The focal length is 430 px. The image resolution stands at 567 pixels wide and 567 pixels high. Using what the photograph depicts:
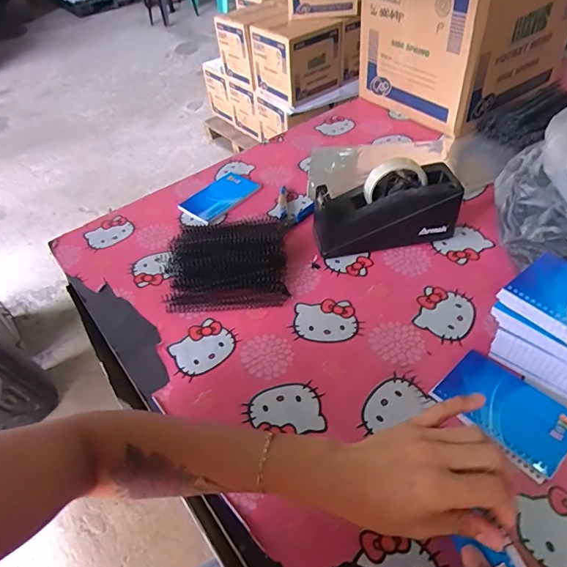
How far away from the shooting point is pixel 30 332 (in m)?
1.702

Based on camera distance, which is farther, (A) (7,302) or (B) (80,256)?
(A) (7,302)

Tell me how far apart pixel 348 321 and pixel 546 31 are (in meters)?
0.749

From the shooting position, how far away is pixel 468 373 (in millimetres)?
494

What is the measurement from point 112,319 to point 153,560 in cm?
93.3

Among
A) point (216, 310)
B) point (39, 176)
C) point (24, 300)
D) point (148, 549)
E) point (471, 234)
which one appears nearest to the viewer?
point (216, 310)

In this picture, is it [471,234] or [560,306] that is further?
[471,234]

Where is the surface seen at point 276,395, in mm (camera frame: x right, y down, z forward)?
(-8, 131, 505)

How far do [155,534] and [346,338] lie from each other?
104.9cm

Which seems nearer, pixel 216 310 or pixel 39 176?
pixel 216 310

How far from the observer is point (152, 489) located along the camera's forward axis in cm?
36.5

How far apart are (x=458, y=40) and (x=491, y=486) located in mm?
755

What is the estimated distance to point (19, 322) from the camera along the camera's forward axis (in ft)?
6.040

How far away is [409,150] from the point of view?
33.84 inches

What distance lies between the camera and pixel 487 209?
27.99 inches

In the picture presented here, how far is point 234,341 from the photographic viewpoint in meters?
0.564

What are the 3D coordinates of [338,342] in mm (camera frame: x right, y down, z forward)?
(69, 75, 551)

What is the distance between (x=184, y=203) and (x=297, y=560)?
582 mm

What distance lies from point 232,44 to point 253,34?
295 mm

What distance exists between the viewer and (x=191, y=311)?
0.600 meters

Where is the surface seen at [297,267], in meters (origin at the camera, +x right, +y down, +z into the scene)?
(0.020, -0.025, 0.651)

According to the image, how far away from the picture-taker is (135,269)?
66.6 cm

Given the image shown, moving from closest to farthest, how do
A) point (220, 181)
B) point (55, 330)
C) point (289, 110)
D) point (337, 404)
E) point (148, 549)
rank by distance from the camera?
point (337, 404) → point (220, 181) → point (148, 549) → point (55, 330) → point (289, 110)
